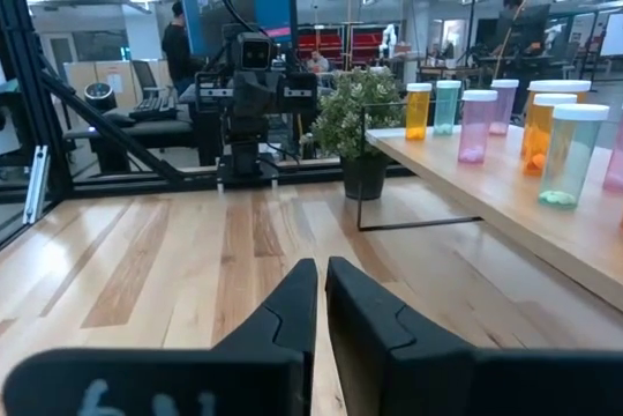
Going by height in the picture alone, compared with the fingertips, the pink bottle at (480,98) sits higher.
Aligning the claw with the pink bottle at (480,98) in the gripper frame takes 155 mm right and 33 mm up.
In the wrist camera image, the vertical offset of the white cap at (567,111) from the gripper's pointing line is 32 mm up.
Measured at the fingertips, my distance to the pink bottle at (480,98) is 283 mm.
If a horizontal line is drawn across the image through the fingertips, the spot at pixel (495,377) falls below it.
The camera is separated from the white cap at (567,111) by 227 mm.
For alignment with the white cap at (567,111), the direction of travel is right.
